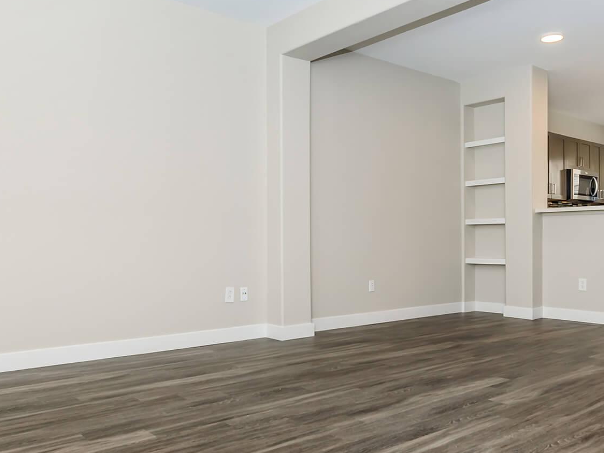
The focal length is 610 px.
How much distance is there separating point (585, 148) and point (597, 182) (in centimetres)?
51

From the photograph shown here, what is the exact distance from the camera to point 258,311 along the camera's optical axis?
16.0ft

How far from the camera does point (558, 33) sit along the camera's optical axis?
5002 millimetres

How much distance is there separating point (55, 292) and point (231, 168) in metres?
1.56

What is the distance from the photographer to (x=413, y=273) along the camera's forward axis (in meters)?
6.03

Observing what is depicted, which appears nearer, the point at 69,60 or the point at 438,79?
the point at 69,60

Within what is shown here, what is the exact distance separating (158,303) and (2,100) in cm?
160

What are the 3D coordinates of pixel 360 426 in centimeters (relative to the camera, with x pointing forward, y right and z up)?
(244, 24, -82)

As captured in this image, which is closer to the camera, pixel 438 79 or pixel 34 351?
pixel 34 351

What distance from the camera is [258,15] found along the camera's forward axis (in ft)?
15.6

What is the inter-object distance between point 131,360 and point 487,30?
374cm

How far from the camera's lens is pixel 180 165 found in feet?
14.6

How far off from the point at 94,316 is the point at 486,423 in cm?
265

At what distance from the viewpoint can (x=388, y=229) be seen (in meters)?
5.82

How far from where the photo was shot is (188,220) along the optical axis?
4489mm

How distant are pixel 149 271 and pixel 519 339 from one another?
109 inches

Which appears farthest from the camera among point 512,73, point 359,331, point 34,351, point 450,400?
point 512,73

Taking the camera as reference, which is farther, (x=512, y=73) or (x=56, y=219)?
(x=512, y=73)

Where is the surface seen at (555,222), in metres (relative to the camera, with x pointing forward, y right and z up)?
(5.86, 2.50, 0.04)

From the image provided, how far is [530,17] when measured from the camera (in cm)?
465

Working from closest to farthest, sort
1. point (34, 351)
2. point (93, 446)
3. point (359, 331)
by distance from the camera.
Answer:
point (93, 446), point (34, 351), point (359, 331)

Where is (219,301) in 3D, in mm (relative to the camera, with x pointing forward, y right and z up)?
(4653, -616, -576)

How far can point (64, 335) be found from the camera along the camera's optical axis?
3.92 m
